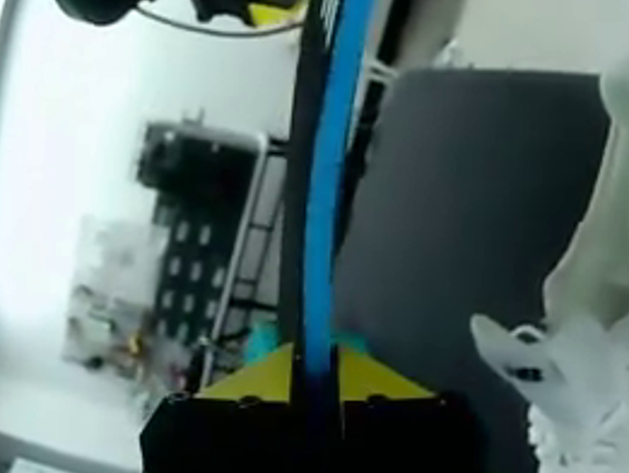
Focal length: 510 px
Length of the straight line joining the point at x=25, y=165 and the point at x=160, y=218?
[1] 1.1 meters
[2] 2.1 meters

[1]

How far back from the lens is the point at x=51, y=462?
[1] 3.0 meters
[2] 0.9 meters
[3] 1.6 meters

[1]

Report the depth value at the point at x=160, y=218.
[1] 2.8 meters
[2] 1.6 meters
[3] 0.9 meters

[1]

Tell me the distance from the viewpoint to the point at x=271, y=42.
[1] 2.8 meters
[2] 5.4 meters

[1]

